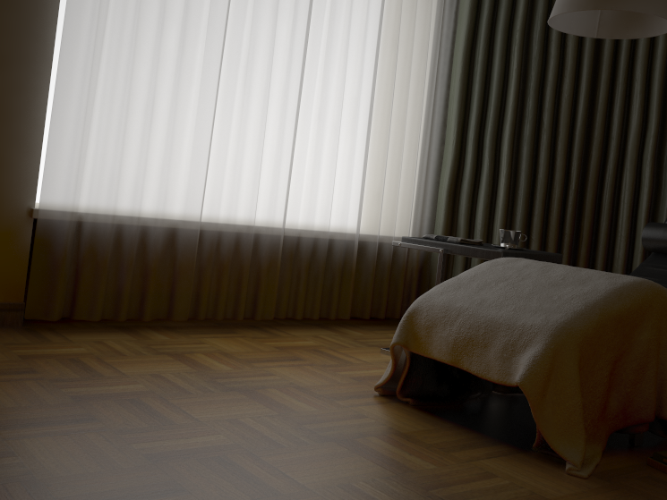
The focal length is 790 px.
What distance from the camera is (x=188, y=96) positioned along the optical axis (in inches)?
136

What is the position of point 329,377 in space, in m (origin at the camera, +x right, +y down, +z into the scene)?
(-0.02, 0.46, 2.95)

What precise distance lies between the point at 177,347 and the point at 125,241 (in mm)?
527

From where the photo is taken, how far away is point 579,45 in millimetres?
4281

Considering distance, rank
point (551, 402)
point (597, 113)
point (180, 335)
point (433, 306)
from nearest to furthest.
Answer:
point (551, 402)
point (433, 306)
point (180, 335)
point (597, 113)

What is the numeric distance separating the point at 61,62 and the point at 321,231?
149cm

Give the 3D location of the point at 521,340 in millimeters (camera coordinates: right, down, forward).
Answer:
(538, 257, 2291)

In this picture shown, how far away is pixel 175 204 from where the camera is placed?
3.50 metres

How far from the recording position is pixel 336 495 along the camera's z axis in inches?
71.5

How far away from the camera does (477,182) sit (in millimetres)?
4368

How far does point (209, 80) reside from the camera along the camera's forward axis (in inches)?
136

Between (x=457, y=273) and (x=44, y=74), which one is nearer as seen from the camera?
(x=44, y=74)

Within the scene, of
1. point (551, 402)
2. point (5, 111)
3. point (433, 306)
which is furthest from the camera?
point (5, 111)

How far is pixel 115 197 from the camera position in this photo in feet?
10.7

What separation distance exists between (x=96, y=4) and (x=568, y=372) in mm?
2269

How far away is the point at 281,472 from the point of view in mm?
1919

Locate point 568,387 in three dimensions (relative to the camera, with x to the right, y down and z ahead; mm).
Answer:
(645, 376, 2209)

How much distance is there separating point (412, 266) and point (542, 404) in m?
2.22

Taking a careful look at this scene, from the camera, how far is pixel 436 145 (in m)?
4.38

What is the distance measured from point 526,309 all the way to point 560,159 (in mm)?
2082

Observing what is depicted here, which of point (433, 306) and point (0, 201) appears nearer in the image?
point (433, 306)

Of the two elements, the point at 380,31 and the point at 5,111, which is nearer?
the point at 5,111

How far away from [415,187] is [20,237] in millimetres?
2097
